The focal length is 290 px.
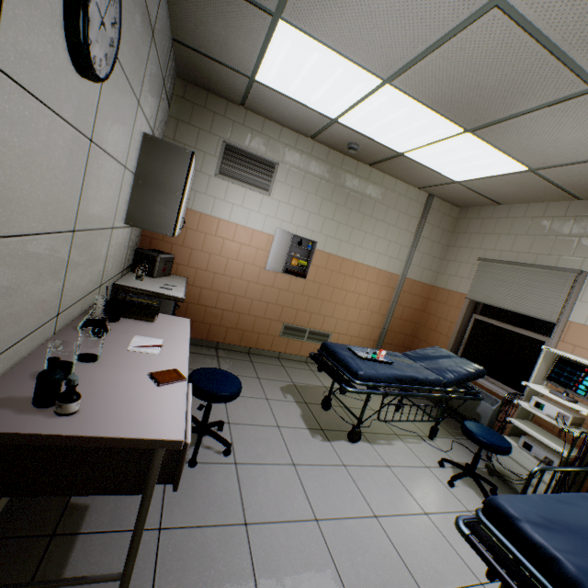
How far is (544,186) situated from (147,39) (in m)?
4.30

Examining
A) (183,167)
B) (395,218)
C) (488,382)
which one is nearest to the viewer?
(183,167)

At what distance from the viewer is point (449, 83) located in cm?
229

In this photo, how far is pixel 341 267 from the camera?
477cm

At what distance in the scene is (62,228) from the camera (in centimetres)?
147

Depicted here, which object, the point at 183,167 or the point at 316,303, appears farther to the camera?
the point at 316,303

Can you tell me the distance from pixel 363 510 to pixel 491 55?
3299 mm

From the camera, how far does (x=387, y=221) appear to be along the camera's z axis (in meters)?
4.85

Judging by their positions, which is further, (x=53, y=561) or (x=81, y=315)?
(x=81, y=315)

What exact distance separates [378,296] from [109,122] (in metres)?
4.36

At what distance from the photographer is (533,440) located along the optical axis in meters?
2.98

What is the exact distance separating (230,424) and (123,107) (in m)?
2.62

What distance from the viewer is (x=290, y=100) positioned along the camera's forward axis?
3273mm

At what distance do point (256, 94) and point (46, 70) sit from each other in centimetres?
280

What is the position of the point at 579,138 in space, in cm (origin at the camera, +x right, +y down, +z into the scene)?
(240, -131, 247)

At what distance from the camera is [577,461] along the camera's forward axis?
268 centimetres

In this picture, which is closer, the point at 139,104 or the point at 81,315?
the point at 81,315

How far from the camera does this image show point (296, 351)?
486 cm

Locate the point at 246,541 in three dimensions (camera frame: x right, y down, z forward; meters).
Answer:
(-0.28, 1.45, 1.73)

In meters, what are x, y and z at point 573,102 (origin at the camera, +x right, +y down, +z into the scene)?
(2.01, -1.38, 2.11)

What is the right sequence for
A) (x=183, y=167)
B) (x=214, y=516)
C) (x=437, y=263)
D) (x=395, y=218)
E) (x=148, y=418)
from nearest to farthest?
(x=148, y=418)
(x=214, y=516)
(x=183, y=167)
(x=395, y=218)
(x=437, y=263)

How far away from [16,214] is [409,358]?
3.88 metres

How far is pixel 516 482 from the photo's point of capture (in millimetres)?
2941
